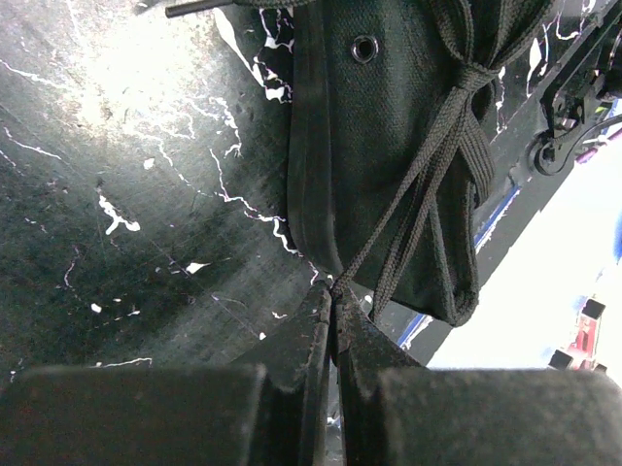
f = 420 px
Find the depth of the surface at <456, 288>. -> 0.159 metres
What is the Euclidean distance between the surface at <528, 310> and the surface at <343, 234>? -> 0.384 metres
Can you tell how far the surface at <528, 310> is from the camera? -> 0.455 metres
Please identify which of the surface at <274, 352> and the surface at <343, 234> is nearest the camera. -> The surface at <274, 352>
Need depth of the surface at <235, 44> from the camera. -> 0.139 metres
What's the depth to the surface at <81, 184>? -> 0.125 metres
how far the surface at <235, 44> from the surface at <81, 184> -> 0.065 metres
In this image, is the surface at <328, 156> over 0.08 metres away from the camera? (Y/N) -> Y
